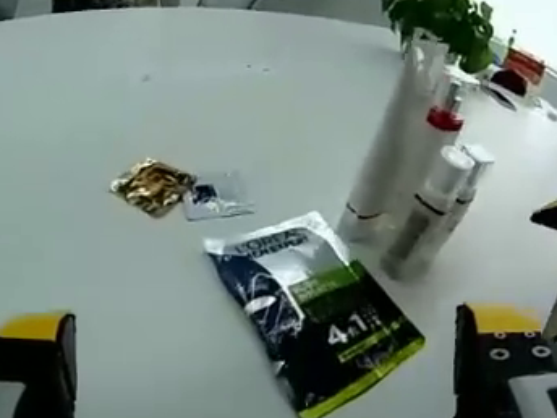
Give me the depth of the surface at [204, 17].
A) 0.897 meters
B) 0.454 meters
A
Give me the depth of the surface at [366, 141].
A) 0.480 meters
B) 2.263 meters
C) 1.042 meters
A
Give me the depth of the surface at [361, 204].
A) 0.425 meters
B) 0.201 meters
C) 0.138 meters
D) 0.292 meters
D
